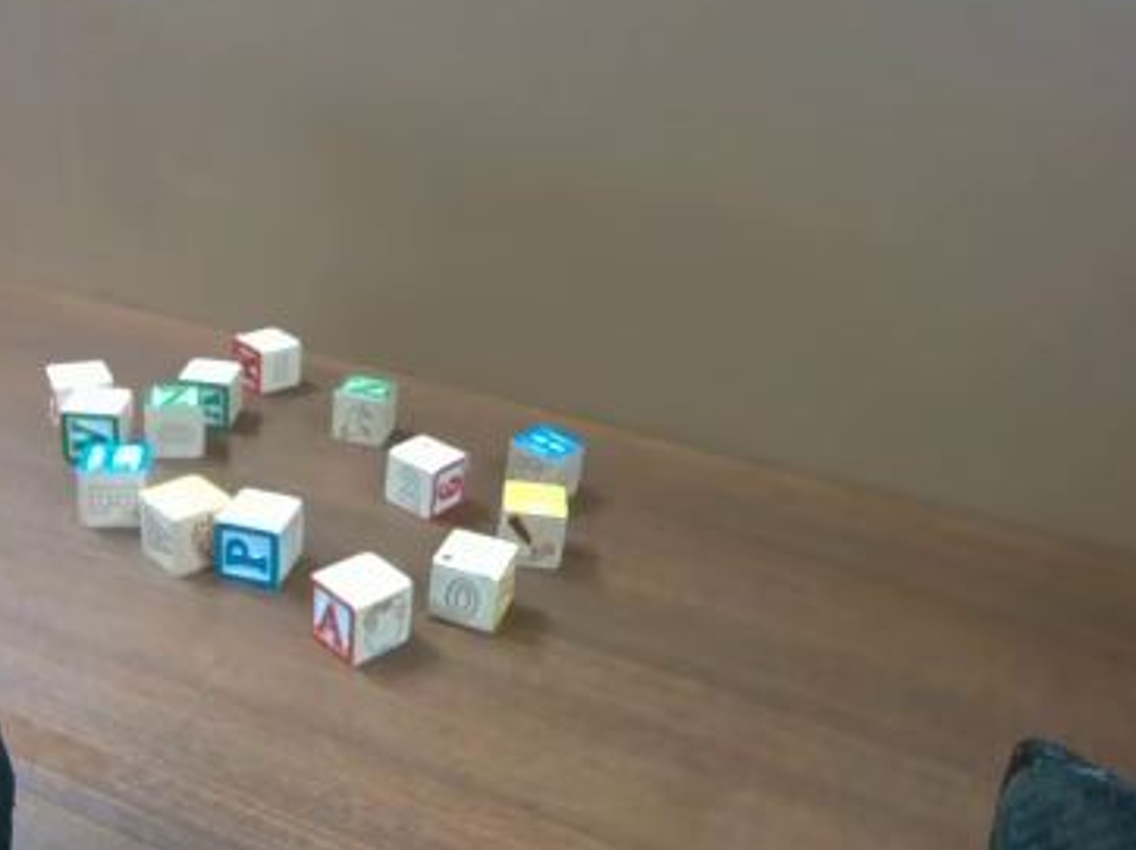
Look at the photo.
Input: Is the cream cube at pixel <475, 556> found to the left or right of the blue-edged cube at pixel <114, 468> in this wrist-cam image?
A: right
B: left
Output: A: right
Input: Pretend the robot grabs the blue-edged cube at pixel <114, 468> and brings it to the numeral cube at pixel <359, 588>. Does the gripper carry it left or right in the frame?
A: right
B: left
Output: A: right
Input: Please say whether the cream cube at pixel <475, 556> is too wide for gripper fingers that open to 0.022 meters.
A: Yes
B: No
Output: A: Yes
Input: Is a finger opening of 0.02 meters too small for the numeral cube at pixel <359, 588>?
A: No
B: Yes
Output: B: Yes
